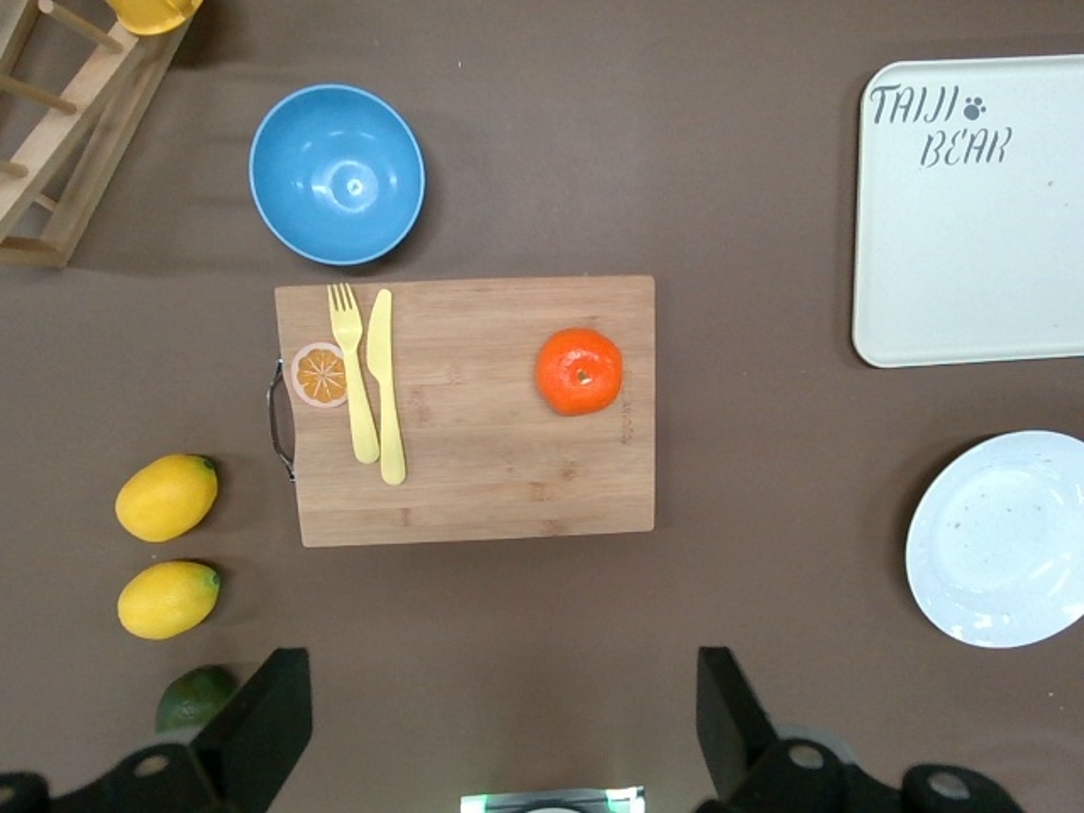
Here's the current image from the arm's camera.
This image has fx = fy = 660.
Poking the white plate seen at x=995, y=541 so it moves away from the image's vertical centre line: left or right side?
Left

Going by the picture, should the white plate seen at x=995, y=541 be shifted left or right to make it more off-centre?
Right

